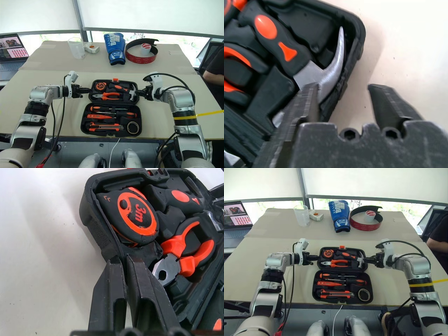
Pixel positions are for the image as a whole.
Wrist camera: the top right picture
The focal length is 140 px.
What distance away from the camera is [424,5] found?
139 millimetres

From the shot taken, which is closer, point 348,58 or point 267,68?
point 348,58

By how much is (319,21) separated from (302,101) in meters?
0.095

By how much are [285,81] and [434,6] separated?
0.162 metres

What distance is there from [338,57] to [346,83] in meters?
0.024

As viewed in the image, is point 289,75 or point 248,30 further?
point 248,30

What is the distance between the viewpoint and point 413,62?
0.128 m

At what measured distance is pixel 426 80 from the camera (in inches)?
4.77

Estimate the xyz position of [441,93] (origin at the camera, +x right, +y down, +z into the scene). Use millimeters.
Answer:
(90, 9, 116)

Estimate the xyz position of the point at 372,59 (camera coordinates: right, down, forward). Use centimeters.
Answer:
(3.6, -2.3, 13.5)

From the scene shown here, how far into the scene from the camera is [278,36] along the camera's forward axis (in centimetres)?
13.9

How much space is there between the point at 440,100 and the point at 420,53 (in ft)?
0.148

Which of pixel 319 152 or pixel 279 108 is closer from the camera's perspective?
pixel 319 152

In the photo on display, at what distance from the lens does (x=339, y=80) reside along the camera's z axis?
0.368 feet

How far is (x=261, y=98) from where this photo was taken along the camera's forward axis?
0.131 metres

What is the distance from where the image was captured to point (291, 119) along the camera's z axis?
61 millimetres

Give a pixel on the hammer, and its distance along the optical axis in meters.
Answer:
(326, 71), 0.115 meters

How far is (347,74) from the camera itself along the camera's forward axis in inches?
4.40
